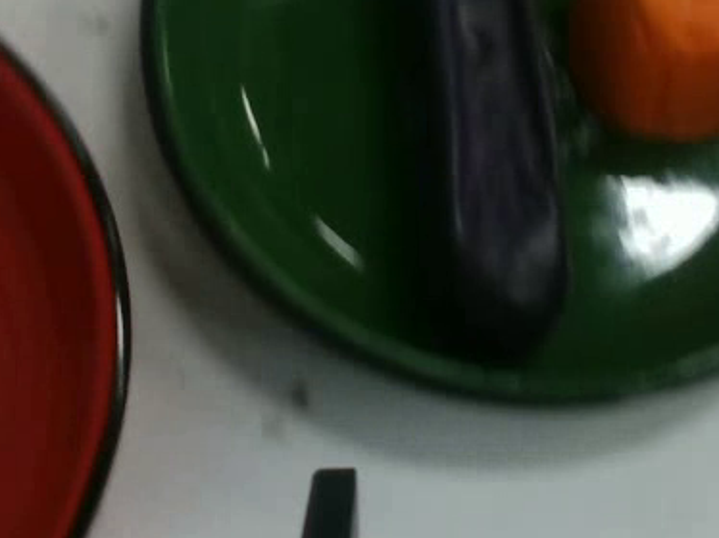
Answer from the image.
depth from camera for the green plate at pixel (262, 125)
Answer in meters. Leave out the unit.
0.346
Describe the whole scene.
A green dish holding a dark purple eggplant and a rounded orange item sits on a pale surface. Part of a red dish with a dark rim shows at the left, and a dark tip pokes in from the bottom edge. The picture is somewhat blurry.
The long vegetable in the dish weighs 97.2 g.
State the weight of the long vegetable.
97.2 g
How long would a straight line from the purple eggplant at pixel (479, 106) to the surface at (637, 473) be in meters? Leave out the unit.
0.111
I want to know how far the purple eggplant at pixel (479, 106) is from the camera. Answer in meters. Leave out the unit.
0.313
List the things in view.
Green dish, red dish, eggplant, orange item, dark tip, pale surface
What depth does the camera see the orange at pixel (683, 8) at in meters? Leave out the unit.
0.309
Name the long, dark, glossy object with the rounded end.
It is a purple eggplant.
